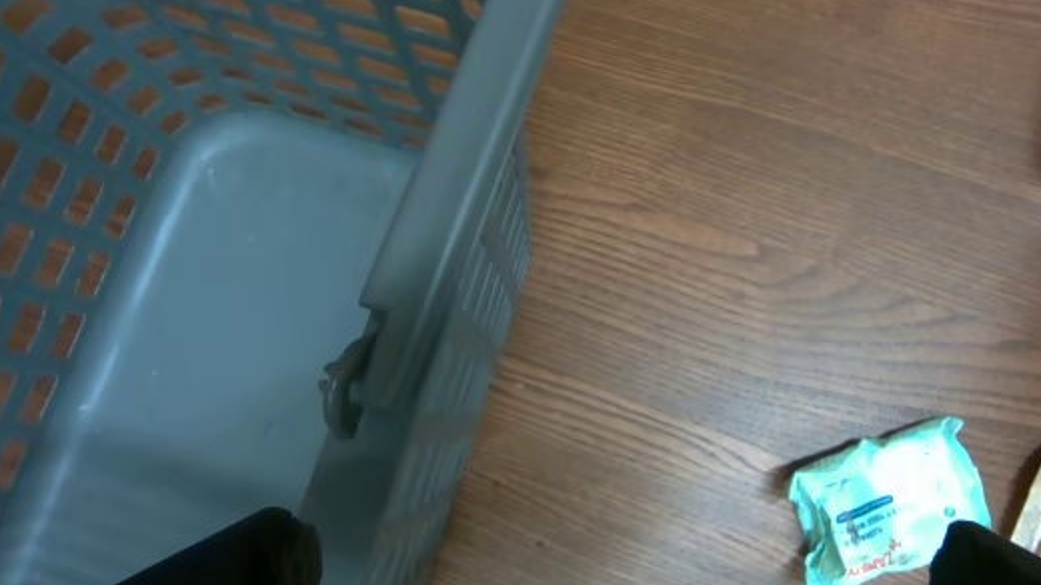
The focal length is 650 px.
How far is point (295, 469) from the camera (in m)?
0.370
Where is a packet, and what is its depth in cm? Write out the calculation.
Location: (881, 495)
Opposite edges: (806, 532), (977, 477)
Size in the image = sqrt((977 - 806)^2 + (532 - 477)^2) = 180 px
Physical size: about 10.4 cm
Depth = focal length * physical size / size in the image = 650 * 10.4 / 180 = 37.6 cm
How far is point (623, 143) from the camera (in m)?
0.430
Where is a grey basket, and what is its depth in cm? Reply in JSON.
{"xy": [249, 217], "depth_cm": 39.6}
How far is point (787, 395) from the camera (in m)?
0.400
